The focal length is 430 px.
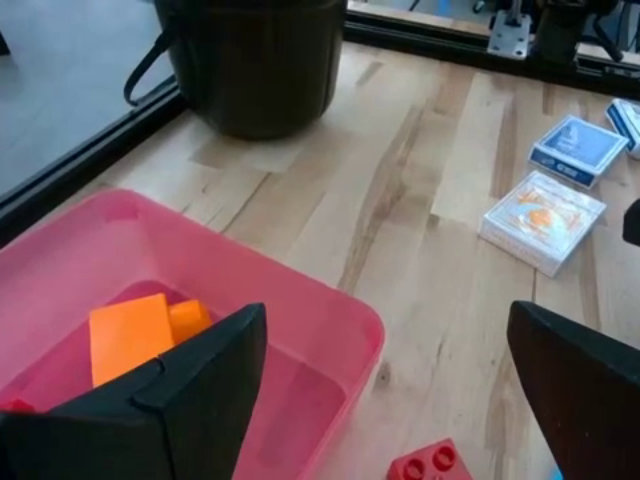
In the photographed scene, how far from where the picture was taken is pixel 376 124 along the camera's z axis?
17.59 inches

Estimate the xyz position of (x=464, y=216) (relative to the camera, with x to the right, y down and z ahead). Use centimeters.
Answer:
(11.9, -1.9, 34.7)

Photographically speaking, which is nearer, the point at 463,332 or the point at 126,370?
the point at 126,370

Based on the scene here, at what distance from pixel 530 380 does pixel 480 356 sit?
0.577ft

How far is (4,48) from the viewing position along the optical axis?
2426 mm

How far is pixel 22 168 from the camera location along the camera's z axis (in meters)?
1.774

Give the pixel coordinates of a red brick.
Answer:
(422, 462)

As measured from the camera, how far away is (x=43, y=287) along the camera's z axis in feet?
0.811

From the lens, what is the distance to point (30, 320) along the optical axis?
0.247 meters

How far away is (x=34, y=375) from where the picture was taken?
246mm

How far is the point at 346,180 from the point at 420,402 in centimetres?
20.4

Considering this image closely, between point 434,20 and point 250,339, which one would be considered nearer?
point 250,339

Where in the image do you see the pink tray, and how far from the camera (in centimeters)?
(323,320), 22.4 centimeters

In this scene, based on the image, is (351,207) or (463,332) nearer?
(463,332)

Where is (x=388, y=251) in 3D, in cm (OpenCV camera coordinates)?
(5.1, 0.8, 31.8)

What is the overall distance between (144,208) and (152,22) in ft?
10.126

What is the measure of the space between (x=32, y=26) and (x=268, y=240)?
126.47 inches

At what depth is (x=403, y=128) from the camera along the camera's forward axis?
1.458 ft

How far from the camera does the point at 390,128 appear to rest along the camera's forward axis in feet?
1.455
